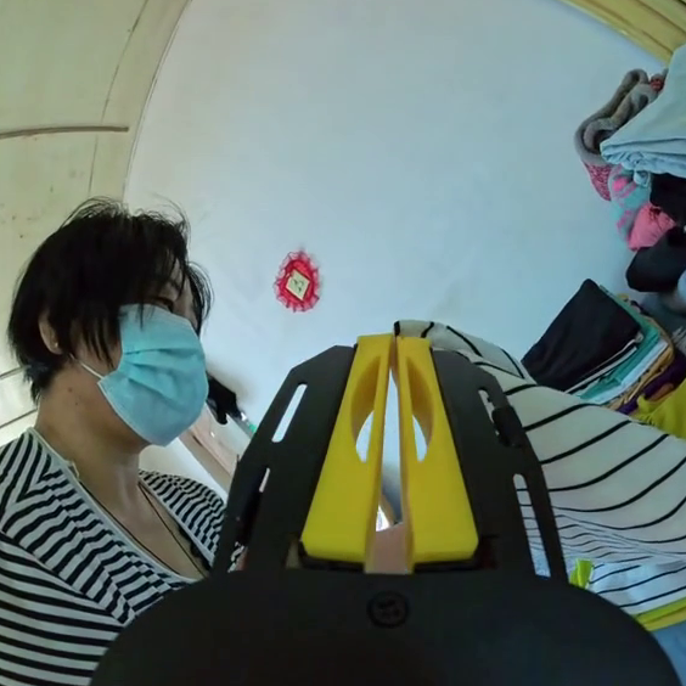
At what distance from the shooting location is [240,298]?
2.404 metres

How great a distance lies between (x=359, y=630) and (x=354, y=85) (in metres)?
2.016

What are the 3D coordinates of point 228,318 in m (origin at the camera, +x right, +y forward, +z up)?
(-0.875, 2.545, 0.188)

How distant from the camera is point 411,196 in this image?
1567mm

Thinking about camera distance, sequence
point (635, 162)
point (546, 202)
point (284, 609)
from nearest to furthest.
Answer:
point (284, 609), point (635, 162), point (546, 202)

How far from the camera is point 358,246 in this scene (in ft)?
5.918

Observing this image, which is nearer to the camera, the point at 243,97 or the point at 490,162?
the point at 490,162

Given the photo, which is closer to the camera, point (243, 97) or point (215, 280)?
point (243, 97)

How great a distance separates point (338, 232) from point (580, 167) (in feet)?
4.116

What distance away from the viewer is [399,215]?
163.2 centimetres

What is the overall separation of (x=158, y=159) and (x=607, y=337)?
327.7cm

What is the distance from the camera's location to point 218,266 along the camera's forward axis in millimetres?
2427

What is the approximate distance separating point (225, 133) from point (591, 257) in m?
2.299

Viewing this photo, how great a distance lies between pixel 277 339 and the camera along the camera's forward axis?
2322 mm

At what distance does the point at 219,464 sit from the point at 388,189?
139.04 inches

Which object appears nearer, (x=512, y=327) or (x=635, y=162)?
(x=635, y=162)

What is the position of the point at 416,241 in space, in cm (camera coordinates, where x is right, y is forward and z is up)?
(35.5, 162.7, 50.5)

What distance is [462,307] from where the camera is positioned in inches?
63.26

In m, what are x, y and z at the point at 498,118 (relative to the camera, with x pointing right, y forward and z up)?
(0.657, 1.236, 1.012)

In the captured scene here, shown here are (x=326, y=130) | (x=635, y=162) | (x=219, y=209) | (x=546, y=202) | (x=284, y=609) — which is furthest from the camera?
(x=219, y=209)

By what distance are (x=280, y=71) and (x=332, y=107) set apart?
48.8 cm

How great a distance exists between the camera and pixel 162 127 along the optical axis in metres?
2.367

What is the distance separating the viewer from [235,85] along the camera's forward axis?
6.125 ft
